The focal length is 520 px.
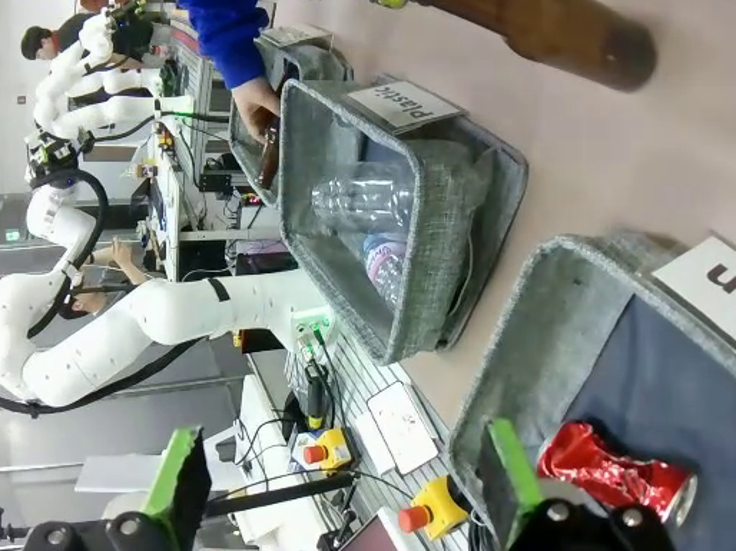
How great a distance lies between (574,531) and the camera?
0.09 meters

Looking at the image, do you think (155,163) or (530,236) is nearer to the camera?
(530,236)

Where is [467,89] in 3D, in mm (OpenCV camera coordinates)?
(98, -180, 475)

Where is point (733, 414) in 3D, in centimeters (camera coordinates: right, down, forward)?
(23.2, 8.5, 26.1)

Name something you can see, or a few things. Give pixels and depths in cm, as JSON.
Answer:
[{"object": "red can", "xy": [613, 471], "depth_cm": 31.0}]

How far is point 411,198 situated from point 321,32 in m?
0.34

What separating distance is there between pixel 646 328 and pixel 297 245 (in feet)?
1.45

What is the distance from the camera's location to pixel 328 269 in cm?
61.2

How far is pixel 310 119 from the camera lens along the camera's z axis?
0.61 metres

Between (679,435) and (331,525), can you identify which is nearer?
(679,435)

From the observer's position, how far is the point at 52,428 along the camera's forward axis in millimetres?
2897

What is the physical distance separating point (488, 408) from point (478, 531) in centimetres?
37.6

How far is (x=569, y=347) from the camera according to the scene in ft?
1.25

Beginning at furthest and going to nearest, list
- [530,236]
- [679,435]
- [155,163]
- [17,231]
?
[17,231]
[155,163]
[530,236]
[679,435]

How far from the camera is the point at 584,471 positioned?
1.082 ft

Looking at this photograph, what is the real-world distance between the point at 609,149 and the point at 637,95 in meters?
0.05

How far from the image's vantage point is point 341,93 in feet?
1.68

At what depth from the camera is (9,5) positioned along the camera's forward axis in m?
3.72
